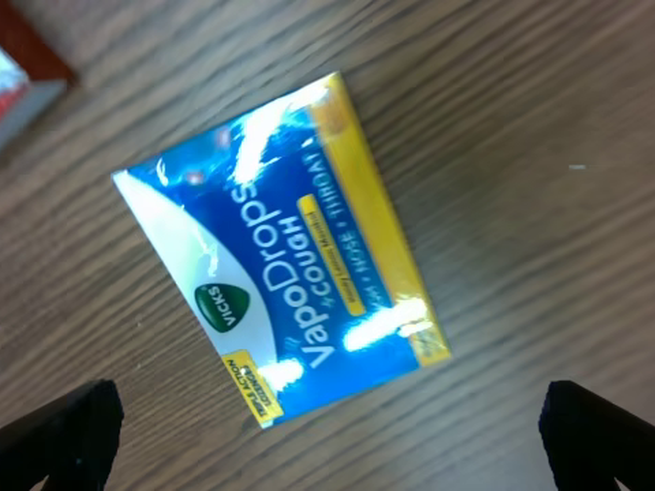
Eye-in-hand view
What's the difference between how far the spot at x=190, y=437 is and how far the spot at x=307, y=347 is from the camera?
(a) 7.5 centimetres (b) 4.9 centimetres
(b) 4.9 centimetres
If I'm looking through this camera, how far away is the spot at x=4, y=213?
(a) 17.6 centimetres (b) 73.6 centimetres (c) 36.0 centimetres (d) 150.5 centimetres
(a) 17.6 centimetres
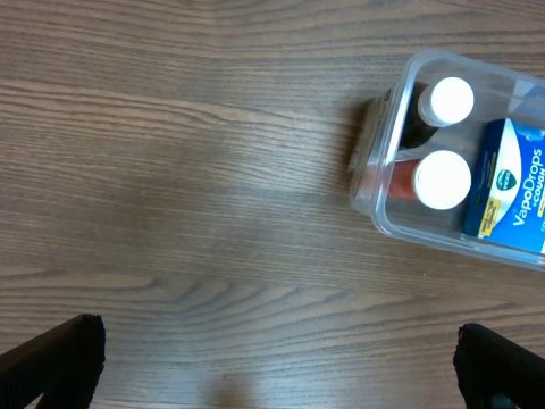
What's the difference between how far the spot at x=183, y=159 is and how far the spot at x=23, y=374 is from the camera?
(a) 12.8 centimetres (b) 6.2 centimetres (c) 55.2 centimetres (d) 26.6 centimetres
(d) 26.6 centimetres
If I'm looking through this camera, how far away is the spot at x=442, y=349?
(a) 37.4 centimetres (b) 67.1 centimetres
(a) 37.4 centimetres
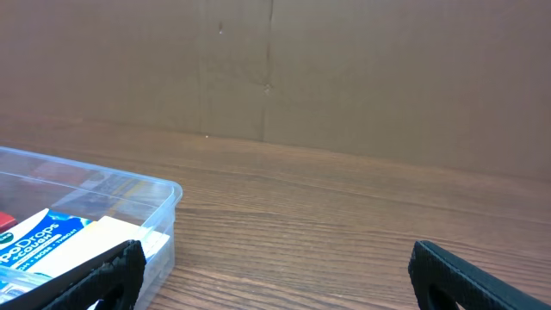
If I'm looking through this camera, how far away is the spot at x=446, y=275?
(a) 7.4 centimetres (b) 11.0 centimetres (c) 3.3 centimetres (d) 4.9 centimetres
(a) 7.4 centimetres
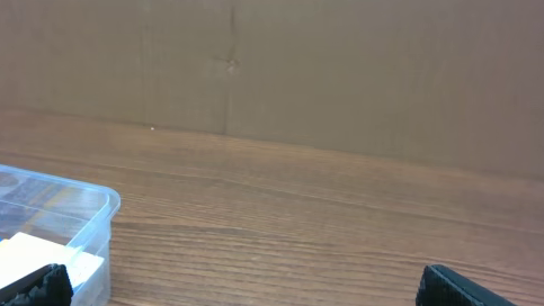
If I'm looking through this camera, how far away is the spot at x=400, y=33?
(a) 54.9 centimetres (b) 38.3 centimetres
(a) 54.9 centimetres
